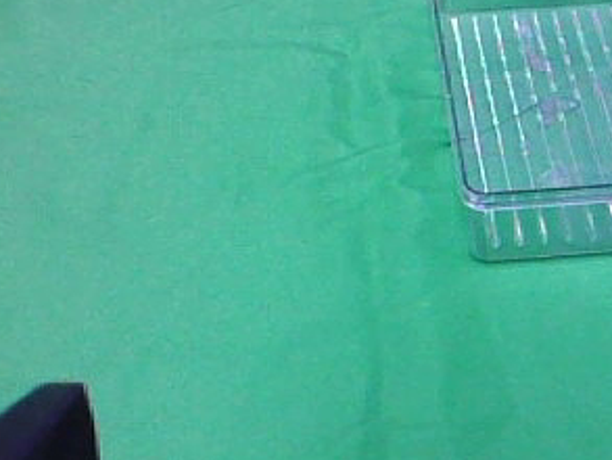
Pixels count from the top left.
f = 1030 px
| nearest pick (the spot at (429,149), the spot at (7,398)) | the spot at (7,398) |
| the spot at (608,279) to the spot at (448,245) straight line | 7 cm |
| straight-line distance the spot at (7,398) to the spot at (429,149) | 22 cm |
| the spot at (450,231) / the spot at (230,341) distance | 11 cm |
| camera depth of the spot at (230,341) | 43 cm |
| the spot at (450,231) depth estimate | 46 cm |
| measured depth of the spot at (448,245) | 46 cm |
